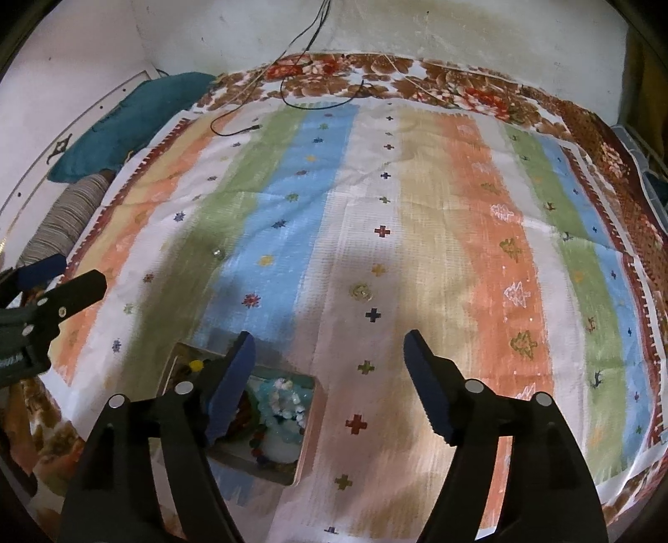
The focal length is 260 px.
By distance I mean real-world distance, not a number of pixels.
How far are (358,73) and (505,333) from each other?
0.834m

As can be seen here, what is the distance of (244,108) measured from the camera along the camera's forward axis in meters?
0.612

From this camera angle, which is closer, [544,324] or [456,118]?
[544,324]

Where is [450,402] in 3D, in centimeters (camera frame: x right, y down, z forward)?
(3.7, 4.2, 6.9)

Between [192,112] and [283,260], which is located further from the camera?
[192,112]

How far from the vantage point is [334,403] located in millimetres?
222

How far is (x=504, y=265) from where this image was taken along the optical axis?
0.287 m

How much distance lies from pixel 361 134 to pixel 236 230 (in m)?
0.316

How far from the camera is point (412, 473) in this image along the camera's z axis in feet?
0.562

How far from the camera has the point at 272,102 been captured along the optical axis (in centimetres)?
61.2

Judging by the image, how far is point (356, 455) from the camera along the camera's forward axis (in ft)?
0.616

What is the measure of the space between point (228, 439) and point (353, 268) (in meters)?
0.236

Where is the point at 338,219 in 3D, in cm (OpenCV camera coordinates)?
(0.6, -7.0, 34.3)

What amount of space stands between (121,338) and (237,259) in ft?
0.694

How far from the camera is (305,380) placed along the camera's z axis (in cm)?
19.1

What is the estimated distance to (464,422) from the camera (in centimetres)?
6.1

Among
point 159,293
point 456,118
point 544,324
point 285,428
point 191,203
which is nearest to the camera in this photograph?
point 285,428

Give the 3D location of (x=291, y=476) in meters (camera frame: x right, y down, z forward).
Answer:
(-0.038, 0.184, 0.176)

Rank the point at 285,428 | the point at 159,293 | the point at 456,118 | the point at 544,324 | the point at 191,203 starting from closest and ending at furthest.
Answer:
the point at 285,428, the point at 544,324, the point at 159,293, the point at 191,203, the point at 456,118

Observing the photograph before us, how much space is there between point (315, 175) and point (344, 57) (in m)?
0.649

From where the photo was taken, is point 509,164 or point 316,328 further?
point 509,164

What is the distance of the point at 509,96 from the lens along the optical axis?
21.00 inches

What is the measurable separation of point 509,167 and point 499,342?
38.0 centimetres
